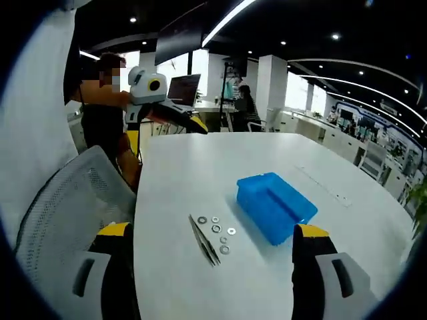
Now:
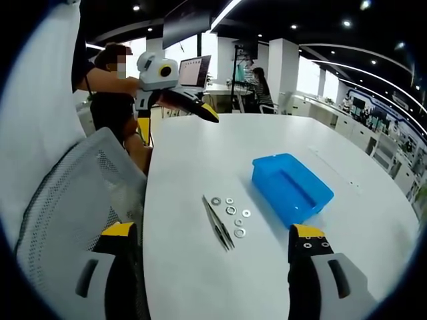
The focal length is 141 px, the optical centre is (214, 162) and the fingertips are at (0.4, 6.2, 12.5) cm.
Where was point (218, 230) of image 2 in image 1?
[205, 247]
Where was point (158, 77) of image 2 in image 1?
[147, 91]
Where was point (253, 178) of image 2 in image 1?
[238, 197]
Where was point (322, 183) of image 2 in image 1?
[306, 200]
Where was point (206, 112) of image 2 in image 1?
[195, 124]
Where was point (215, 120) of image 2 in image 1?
[204, 132]
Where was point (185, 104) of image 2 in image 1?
[174, 118]
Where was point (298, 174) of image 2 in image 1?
[282, 192]
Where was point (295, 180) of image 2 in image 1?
[280, 198]
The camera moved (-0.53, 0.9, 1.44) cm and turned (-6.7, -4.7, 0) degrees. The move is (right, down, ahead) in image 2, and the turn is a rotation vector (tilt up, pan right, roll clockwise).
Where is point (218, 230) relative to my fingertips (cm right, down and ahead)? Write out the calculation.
In image 1: (205, 247)
Lens distortion: too large to triangulate
Depth ≈ 21.3 cm
Right of the camera ≈ 0.8 cm
Down from the camera ≈ 11.1 cm
Offset = (right, down, depth) - fingertips = (0.8, 11.1, 21.3) - (0.4, 6.2, 12.5) = (0.4, 4.9, 8.8) cm
Would closing now pinch that exact spot? no
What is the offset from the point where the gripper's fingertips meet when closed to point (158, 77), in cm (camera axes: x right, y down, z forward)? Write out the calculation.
In image 1: (147, 91)
Lens distortion: too large to triangulate
Depth ≈ 21.5 cm
Right of the camera ≈ -10.5 cm
Down from the camera ≈ -16.2 cm
Offset = (right, down, depth) - fingertips = (-10.5, -16.2, 21.5) - (0.4, 6.2, 12.5) = (-10.9, -22.4, 9.0) cm
Would closing now pinch that exact spot? no
